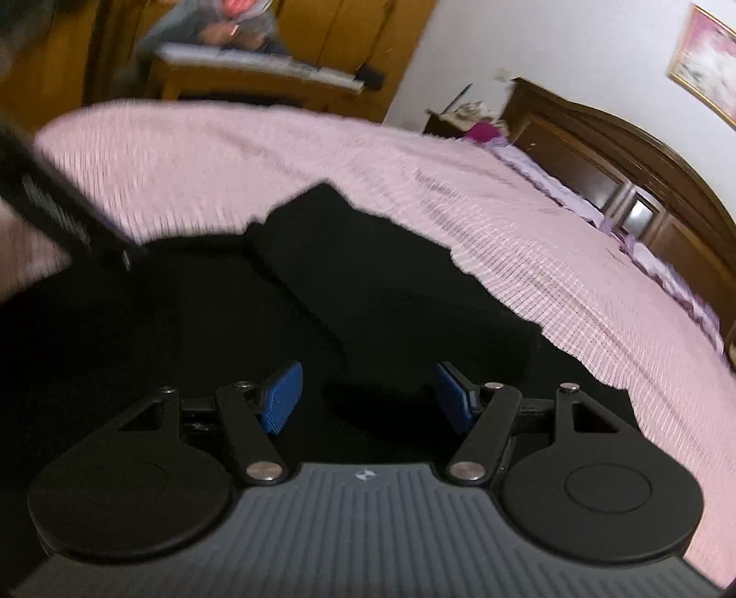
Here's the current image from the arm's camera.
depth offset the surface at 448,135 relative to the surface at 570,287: 1.417 m
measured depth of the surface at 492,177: 0.999 m
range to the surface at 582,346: 0.336 m
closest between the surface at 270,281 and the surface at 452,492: The surface at 452,492
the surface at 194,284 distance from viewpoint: 0.177 m
